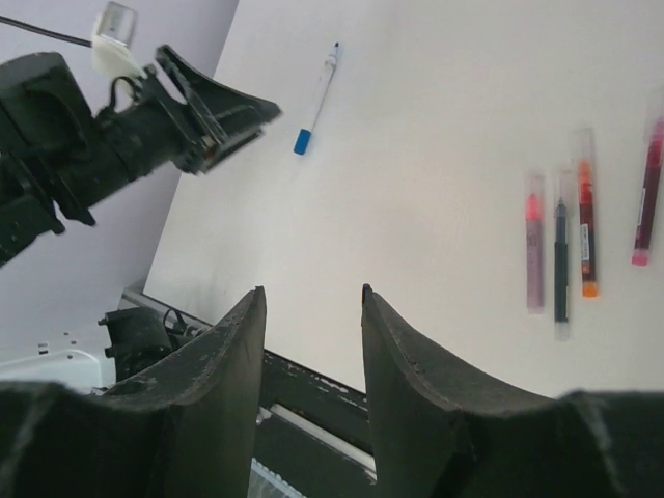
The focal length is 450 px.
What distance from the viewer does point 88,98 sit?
74.0 cm

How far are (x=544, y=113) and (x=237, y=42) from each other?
0.599m

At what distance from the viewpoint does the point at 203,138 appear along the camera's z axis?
394 millimetres

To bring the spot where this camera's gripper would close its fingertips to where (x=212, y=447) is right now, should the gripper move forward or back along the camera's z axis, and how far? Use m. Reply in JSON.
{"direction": "back", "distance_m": 0.080}

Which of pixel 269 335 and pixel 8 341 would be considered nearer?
pixel 269 335

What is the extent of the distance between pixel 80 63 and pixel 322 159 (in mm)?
467

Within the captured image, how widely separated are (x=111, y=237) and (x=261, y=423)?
482 mm

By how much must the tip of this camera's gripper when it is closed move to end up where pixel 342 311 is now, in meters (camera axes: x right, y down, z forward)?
(0.018, 0.053, 0.352)

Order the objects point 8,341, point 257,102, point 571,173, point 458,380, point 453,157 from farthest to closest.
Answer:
point 8,341
point 453,157
point 257,102
point 571,173
point 458,380

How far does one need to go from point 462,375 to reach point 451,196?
39.1cm

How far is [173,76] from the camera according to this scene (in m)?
0.384

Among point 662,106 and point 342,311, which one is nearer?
point 662,106

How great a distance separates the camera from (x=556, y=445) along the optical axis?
36 mm

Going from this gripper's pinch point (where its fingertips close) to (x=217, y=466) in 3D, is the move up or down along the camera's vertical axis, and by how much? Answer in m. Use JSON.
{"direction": "down", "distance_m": 0.019}

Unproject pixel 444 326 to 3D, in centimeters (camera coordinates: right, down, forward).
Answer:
(10.5, 7.2, 42.2)

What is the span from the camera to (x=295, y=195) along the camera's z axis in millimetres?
602

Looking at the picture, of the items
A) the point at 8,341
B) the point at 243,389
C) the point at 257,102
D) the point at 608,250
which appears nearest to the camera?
the point at 243,389

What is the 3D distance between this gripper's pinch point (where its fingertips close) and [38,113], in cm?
28.4

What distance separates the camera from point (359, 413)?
452 mm

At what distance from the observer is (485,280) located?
0.410 metres

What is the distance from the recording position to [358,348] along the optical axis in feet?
1.560

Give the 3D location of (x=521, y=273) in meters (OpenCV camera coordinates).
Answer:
(0.163, 0.021, 0.391)

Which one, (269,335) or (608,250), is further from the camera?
(269,335)

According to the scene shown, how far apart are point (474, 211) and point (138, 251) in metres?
0.654

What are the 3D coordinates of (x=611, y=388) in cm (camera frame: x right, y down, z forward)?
(20.4, 10.2, 33.0)

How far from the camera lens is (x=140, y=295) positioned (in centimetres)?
79.3

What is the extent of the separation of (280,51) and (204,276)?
379mm
